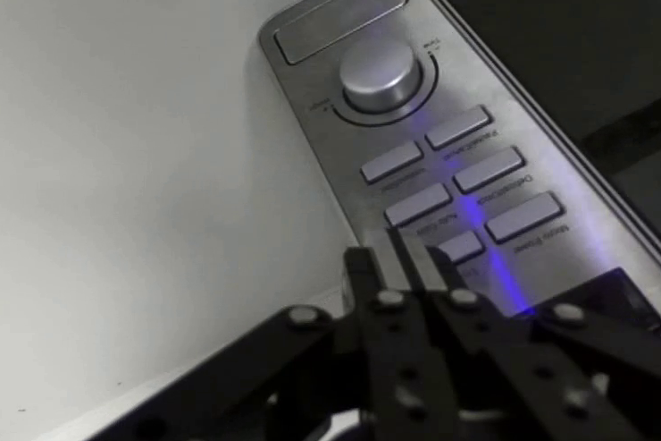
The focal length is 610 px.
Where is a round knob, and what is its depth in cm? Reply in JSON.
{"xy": [378, 63], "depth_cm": 24.3}
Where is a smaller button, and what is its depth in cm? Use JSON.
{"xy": [406, 153], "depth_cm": 22.8}
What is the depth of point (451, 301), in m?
0.126
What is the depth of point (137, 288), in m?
0.455
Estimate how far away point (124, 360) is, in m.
0.531
